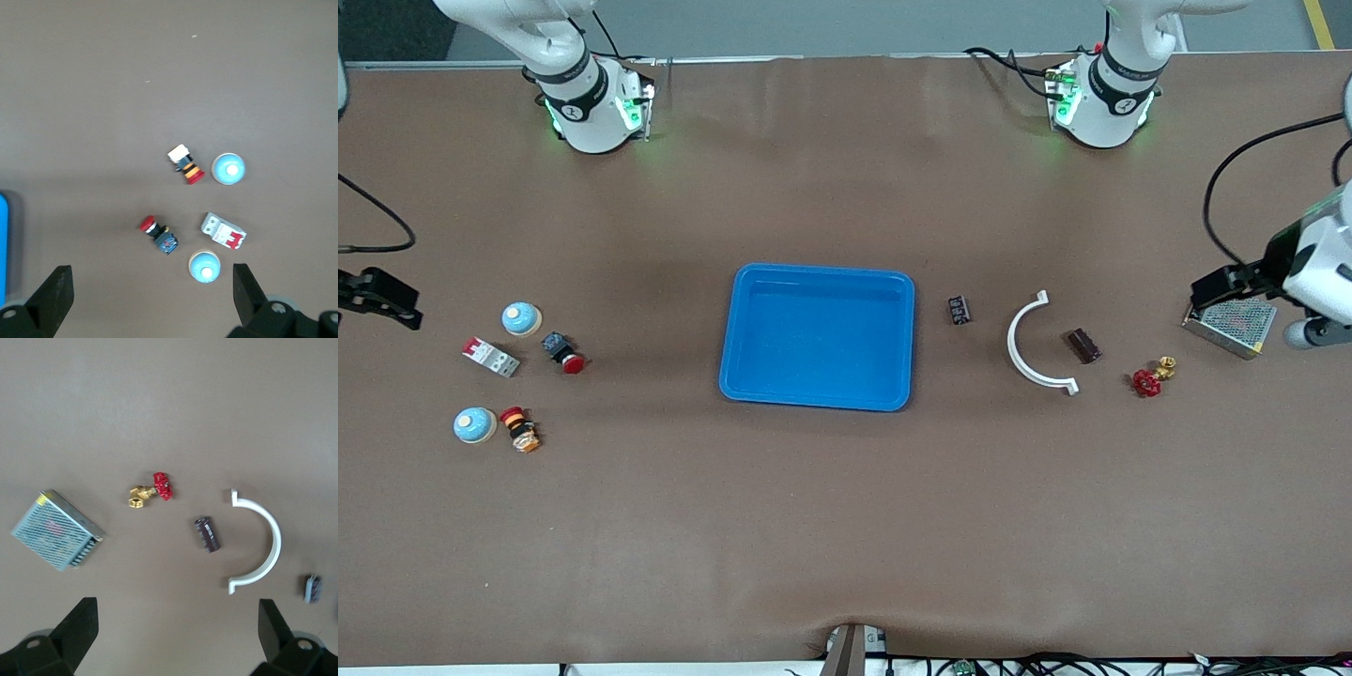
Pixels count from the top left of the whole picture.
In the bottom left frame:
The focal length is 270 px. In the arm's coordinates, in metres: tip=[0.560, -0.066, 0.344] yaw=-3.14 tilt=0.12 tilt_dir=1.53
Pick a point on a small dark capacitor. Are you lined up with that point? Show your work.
Small dark capacitor: at (311, 588)
Where the gripper would land: (190, 505)
Error right in the image ~ 0.227 m
Error up in the image ~ -0.161 m
Image right, in the arm's axes = (cos(yaw), sin(yaw)) = (cos(-3.14), sin(-3.14)) = (-1.000, -0.002)
Image up, in the arm's axes = (-sin(yaw), cos(yaw)) = (0.002, -1.000)
Move = error right * image right + error up * image up = 0.227 * (-1.000, -0.002) + (-0.161) * (0.002, -1.000) = (-0.227, 0.161) m
New position = tip + move = (0.560, -0.066) + (-0.227, 0.161) = (0.333, 0.095) m
Distance to move = sqrt((-0.227)**2 + 0.161**2) = 0.278 m
Lined up (within 0.02 m)? 0.278 >= 0.02, so no
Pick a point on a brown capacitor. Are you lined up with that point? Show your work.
Brown capacitor: at (208, 534)
Where the gripper would land: (190, 505)
Error right in the image ~ 0.031 m
Error up in the image ~ -0.051 m
Image right, in the arm's axes = (cos(yaw), sin(yaw)) = (cos(-3.14), sin(-3.14)) = (-1.000, -0.002)
Image up, in the arm's axes = (-sin(yaw), cos(yaw)) = (0.002, -1.000)
Move = error right * image right + error up * image up = 0.031 * (-1.000, -0.002) + (-0.051) * (0.002, -1.000) = (-0.031, 0.051) m
New position = tip + move = (0.560, -0.066) + (-0.031, 0.051) = (0.529, -0.015) m
Distance to move = sqrt((-0.031)**2 + 0.051**2) = 0.060 m
Lined up (within 0.02 m)? 0.060 >= 0.02, so no
